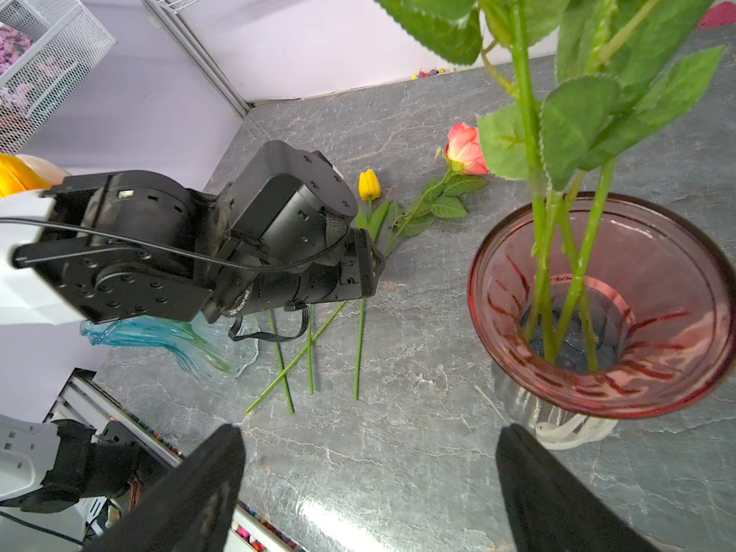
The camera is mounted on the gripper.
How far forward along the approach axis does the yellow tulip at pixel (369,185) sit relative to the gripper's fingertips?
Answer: about 42.2 cm
